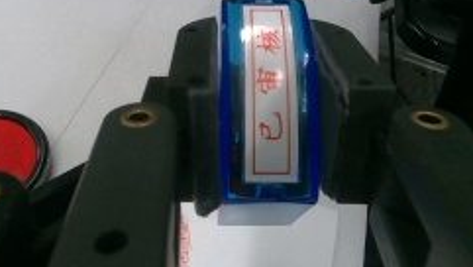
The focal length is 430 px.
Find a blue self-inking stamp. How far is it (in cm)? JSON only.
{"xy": [269, 146], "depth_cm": 8.6}
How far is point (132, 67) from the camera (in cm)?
31.0
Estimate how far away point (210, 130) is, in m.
0.084
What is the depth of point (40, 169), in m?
0.237
